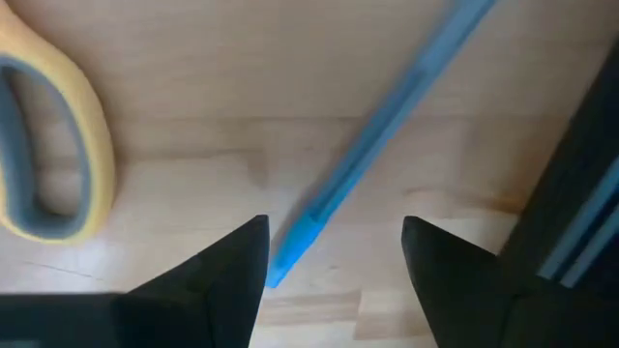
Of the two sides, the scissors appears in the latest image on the left.
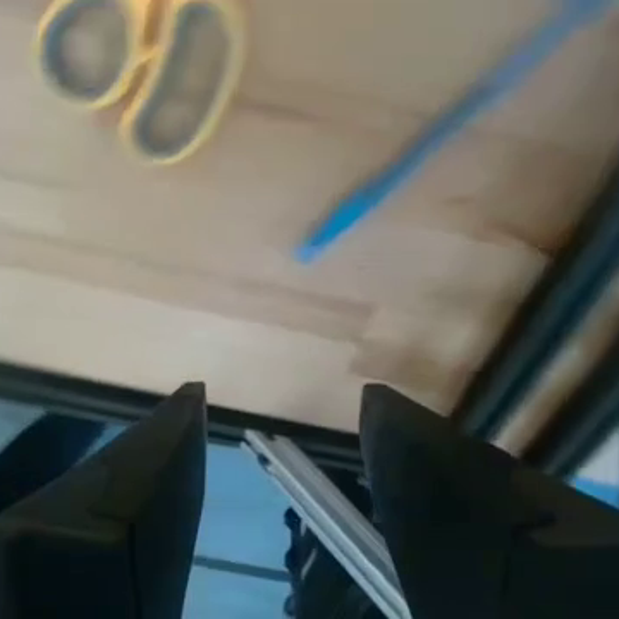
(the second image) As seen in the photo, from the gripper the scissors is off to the left.
